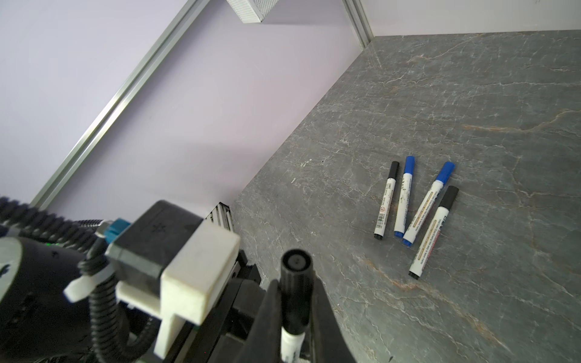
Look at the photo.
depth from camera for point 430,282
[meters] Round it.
That's 0.27m.
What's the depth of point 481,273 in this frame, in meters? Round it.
Close to 0.25m.
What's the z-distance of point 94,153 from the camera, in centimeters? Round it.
Maybe 52cm.
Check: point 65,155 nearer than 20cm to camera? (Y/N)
N.
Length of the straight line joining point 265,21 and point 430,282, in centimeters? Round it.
roughly 63cm
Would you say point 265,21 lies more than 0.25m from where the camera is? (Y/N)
Y.
